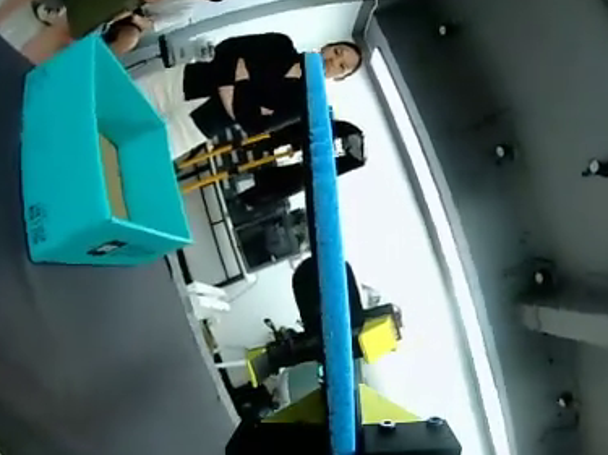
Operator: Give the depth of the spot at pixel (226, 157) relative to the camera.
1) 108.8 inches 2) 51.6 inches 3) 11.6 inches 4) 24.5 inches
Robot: 1)
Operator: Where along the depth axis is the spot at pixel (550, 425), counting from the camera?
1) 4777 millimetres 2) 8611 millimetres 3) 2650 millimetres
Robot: 3)
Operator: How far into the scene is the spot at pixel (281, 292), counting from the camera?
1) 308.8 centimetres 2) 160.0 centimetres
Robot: 1)
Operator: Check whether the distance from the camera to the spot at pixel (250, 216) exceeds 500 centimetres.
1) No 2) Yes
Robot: 1)
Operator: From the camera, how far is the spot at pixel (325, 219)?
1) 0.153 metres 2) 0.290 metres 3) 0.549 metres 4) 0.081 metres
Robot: 4)
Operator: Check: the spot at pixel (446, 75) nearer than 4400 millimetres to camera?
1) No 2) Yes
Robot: 2)
